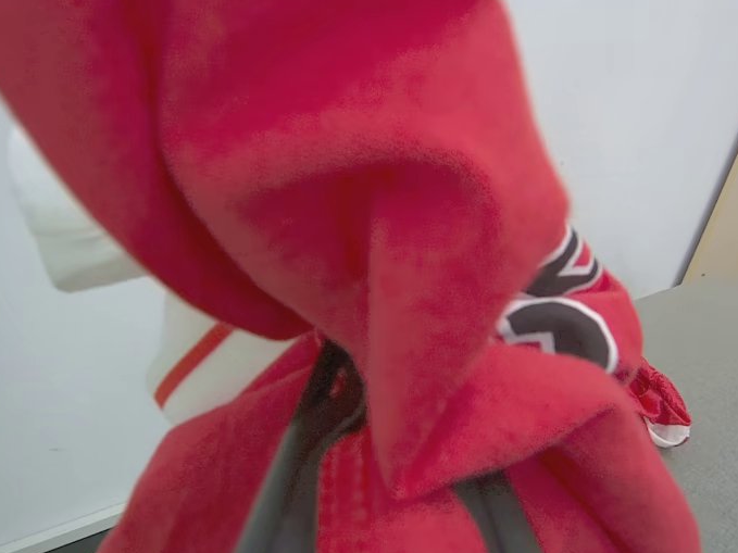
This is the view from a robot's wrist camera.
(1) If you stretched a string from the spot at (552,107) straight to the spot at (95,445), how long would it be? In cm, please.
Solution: 90.7
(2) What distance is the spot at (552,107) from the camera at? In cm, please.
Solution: 95.5
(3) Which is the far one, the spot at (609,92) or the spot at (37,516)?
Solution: spot at (609,92)
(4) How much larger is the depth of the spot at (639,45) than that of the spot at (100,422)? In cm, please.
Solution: 37.6
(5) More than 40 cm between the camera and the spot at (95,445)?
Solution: Yes.
